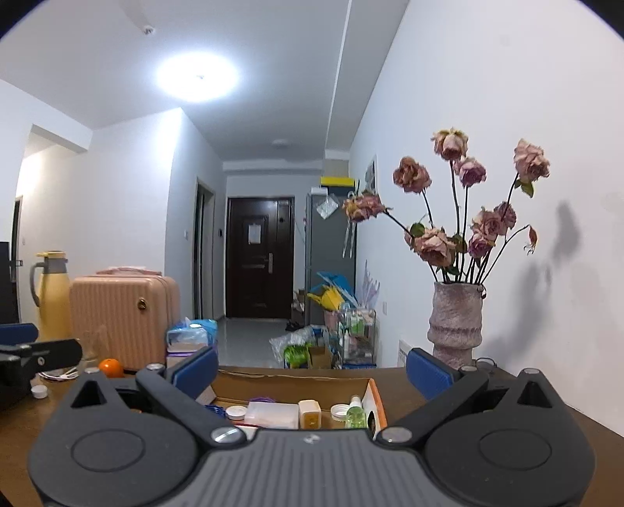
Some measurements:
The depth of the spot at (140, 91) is 201 centimeters.
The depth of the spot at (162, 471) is 4 centimeters.
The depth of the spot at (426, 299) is 127 centimeters.
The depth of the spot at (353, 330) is 212 centimeters.
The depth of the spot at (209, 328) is 65 centimeters.
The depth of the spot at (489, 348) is 74 centimeters.
